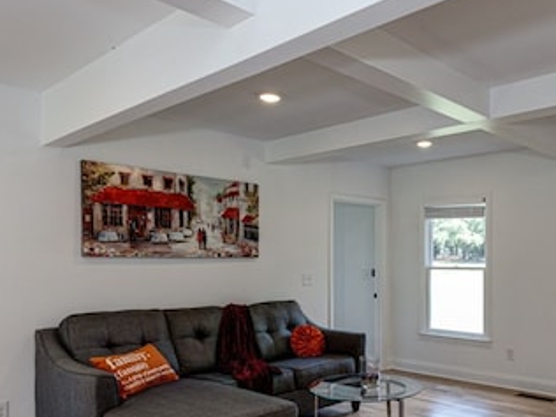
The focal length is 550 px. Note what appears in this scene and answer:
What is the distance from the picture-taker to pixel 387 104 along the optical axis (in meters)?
3.75

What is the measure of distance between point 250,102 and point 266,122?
1.68ft

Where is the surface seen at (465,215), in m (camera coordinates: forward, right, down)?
(5.42, 1.94, 0.07)

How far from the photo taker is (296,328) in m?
4.65

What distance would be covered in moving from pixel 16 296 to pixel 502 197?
4.04 meters

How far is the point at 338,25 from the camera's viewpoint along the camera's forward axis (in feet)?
5.96

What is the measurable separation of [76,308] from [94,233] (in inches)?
20.6

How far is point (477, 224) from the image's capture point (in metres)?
5.34

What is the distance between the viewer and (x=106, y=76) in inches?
125

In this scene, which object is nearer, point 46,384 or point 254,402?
point 254,402

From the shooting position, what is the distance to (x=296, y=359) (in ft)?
14.2

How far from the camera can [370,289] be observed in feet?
20.2

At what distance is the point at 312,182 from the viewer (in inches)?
214

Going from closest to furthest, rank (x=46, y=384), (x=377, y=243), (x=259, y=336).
(x=46, y=384) → (x=259, y=336) → (x=377, y=243)

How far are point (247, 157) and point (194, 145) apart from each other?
0.52 metres

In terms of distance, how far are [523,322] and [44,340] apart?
12.8ft

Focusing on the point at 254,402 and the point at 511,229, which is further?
the point at 511,229

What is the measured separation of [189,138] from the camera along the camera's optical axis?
4621 mm

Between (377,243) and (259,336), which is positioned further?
(377,243)

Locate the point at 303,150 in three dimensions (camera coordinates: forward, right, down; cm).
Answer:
(472, 24, -49)

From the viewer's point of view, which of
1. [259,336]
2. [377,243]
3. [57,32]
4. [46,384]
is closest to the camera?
[57,32]

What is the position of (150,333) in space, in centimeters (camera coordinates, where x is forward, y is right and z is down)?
(398, -85, 87)

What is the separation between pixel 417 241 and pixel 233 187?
86.3 inches
